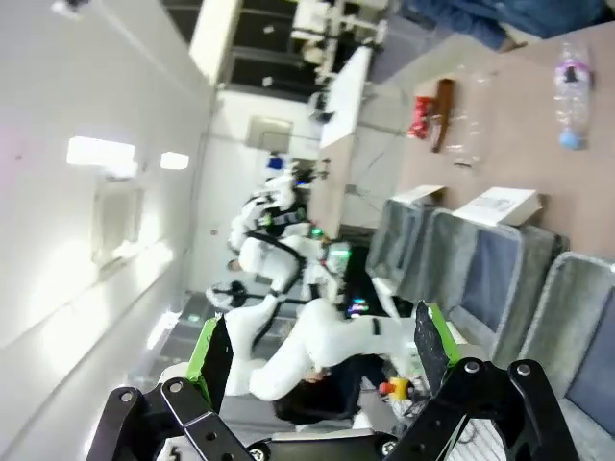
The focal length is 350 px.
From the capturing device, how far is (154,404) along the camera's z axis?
9.1 centimetres

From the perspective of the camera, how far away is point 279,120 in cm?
515.1

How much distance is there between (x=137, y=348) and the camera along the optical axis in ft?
11.35

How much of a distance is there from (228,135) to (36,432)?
181.12 inches

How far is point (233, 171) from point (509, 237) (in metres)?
4.98

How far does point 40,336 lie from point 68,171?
3.461ft

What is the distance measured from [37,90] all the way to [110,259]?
1.63 metres

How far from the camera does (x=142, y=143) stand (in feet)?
9.71

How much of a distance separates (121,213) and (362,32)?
3944mm

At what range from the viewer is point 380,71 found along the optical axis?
425.9 cm

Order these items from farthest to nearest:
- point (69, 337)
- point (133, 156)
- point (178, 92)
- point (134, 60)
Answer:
point (178, 92)
point (133, 156)
point (134, 60)
point (69, 337)

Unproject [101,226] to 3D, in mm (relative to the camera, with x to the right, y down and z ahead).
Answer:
(-1606, -83, 2423)

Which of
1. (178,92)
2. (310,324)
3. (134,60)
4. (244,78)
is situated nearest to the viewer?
(310,324)

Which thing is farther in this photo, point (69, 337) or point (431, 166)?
point (69, 337)

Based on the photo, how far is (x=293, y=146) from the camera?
5221 millimetres

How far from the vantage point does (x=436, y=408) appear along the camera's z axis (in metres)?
0.08

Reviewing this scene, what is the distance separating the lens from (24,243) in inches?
58.09

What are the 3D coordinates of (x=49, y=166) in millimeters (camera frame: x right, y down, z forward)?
(-1494, -407, 1624)

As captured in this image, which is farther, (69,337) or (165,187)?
(165,187)

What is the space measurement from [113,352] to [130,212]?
1.33 m

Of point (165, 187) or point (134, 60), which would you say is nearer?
point (134, 60)

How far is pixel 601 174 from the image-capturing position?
35.2cm

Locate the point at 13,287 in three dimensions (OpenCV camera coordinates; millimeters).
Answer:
(-1564, 271, 1391)
